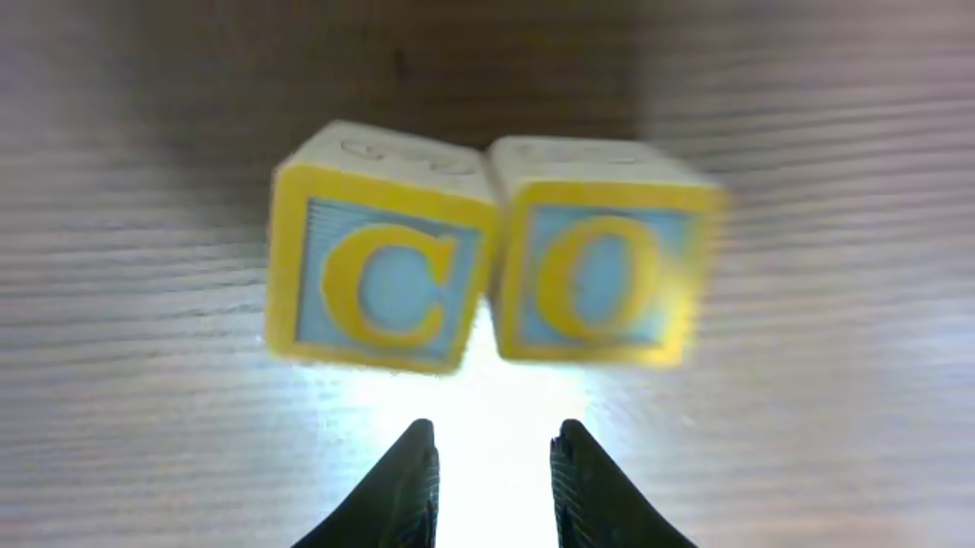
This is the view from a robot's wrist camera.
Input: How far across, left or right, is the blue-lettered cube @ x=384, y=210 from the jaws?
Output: 1.3 cm to the left
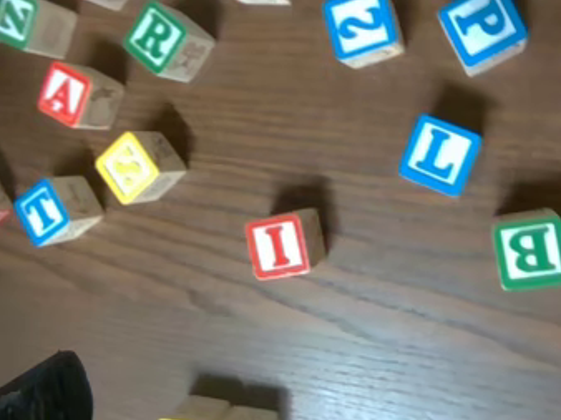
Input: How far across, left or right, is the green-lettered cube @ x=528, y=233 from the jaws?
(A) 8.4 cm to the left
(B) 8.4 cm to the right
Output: B
